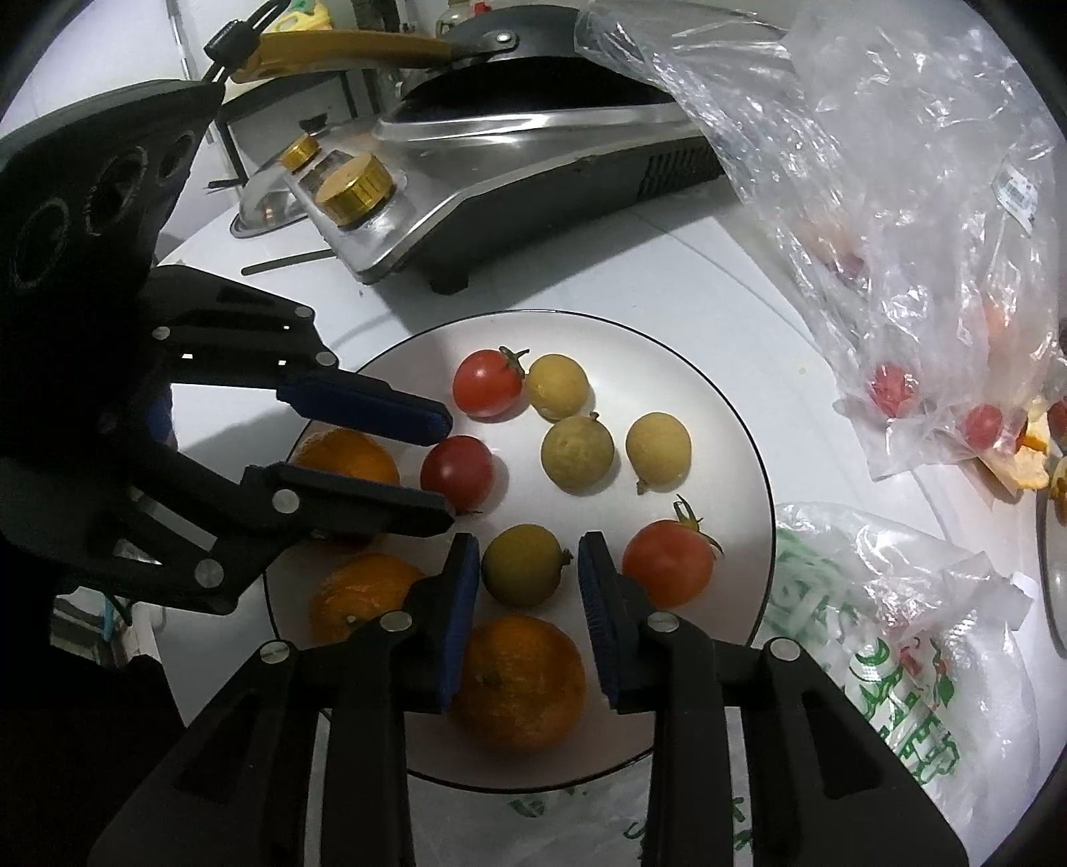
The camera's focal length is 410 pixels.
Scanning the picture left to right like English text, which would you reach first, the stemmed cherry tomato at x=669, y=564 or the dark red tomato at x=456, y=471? The dark red tomato.
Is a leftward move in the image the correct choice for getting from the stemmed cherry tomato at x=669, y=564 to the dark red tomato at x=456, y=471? Yes.
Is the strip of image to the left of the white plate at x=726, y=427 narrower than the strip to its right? No.
